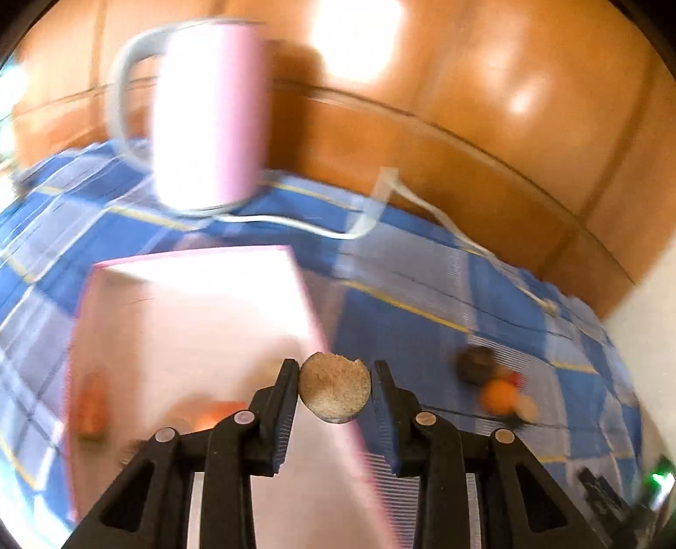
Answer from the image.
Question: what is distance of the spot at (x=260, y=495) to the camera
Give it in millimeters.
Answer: Approximately 117 mm.

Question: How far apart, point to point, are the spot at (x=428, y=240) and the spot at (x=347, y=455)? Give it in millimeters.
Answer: Roughly 326 mm.

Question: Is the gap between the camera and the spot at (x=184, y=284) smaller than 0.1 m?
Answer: no

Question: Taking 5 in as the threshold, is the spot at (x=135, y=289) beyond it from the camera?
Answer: yes

